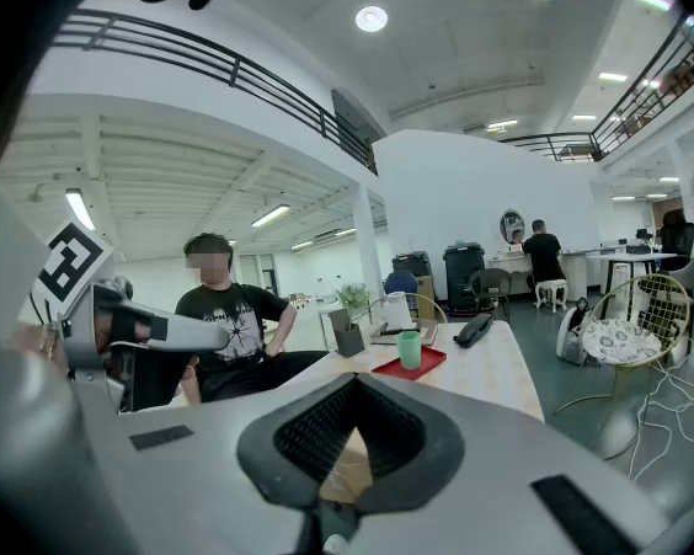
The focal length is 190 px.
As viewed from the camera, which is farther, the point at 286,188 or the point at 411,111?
the point at 411,111

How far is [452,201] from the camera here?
279.8 centimetres

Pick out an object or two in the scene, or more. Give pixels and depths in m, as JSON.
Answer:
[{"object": "cup", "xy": [409, 351], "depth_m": 0.449}]

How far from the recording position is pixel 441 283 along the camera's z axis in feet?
9.733

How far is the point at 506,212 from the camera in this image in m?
2.385

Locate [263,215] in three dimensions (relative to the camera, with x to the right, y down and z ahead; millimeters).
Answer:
(-1489, -1094, 3116)

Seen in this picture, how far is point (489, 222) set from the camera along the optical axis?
2.542 meters

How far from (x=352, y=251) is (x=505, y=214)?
3793mm

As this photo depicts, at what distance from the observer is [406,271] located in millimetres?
2280

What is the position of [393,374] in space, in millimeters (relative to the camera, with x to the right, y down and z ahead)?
(121, 261, 454)

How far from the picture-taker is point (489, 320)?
0.524 metres

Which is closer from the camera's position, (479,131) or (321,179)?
(321,179)

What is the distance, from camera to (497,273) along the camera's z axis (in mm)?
1955

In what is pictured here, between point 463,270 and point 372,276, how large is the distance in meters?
1.353

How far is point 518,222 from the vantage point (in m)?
2.299

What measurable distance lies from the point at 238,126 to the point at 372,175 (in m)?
2.607

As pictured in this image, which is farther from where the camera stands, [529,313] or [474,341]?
[529,313]

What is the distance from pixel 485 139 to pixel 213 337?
13.959 feet
